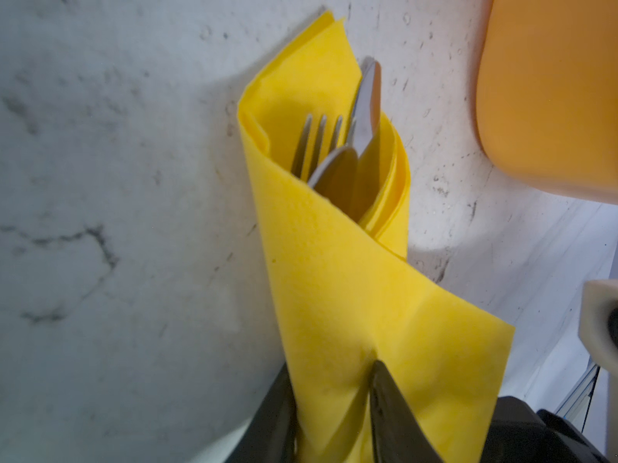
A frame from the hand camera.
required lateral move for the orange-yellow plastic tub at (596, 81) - right
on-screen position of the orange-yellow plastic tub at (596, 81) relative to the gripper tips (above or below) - above
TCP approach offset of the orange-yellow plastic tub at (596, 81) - 3cm
